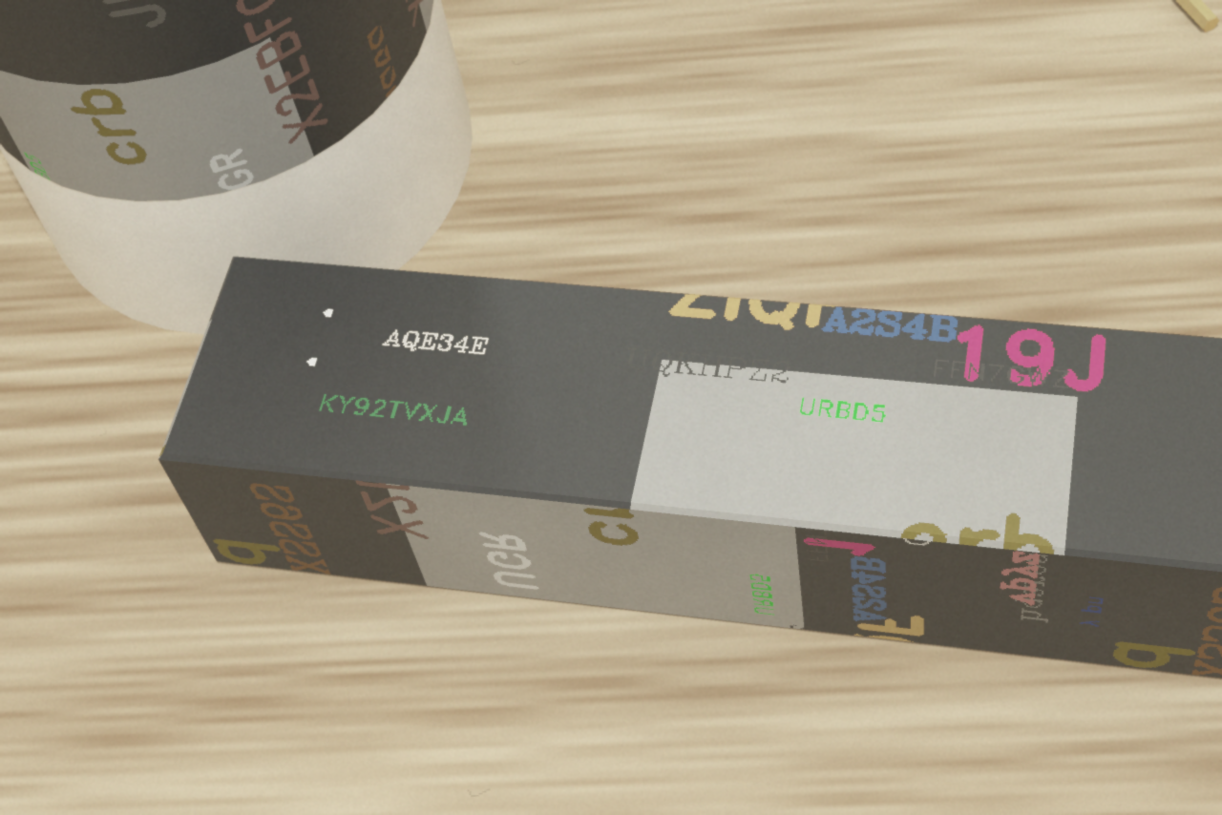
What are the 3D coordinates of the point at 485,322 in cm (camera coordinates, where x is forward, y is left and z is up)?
(33.6, 2.1, 1.4)

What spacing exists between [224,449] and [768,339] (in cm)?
9.0

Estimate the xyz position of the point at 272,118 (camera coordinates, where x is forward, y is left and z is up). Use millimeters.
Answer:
(343, 58, 49)

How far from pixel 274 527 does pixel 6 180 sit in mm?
121

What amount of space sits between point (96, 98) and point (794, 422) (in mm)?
126

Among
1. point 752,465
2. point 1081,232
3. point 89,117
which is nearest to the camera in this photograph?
point 752,465

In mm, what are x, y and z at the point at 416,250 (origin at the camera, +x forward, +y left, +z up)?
(391, 38, 30)

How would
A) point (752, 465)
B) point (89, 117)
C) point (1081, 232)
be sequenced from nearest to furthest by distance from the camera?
point (752, 465) → point (89, 117) → point (1081, 232)

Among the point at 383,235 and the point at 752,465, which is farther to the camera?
the point at 383,235

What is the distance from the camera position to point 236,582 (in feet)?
1.165

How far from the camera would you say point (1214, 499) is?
0.301m

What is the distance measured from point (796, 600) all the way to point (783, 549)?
0.017 metres

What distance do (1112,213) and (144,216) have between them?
177mm

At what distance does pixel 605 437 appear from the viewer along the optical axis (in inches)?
12.61

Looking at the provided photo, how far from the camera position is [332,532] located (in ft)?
1.113

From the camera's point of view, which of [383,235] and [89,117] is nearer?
[89,117]

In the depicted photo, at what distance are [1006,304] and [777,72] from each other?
0.240 ft

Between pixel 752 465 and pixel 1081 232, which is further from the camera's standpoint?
pixel 1081 232

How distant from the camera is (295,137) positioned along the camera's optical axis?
349 mm

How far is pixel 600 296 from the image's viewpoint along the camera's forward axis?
0.336 meters

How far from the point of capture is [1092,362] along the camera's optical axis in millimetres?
317

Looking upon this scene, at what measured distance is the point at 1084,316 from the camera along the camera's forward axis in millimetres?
365

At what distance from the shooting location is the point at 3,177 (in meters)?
0.417
